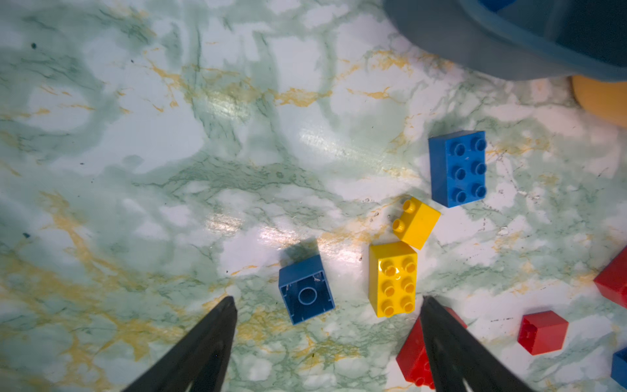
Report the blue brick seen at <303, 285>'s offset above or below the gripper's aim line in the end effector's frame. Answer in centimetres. 4.3 down
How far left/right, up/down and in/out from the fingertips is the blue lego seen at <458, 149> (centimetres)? 9.5 right, then 3.8 up, then 8.6 forward
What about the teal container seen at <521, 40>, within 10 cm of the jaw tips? no
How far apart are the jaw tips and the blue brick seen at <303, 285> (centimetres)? 6.6
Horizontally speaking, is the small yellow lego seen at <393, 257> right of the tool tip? yes
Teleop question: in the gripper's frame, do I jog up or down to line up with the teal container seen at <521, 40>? up
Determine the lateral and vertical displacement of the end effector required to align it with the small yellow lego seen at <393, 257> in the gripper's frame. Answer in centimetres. 5.2 right, then 3.3 down
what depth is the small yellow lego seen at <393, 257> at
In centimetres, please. 16.5
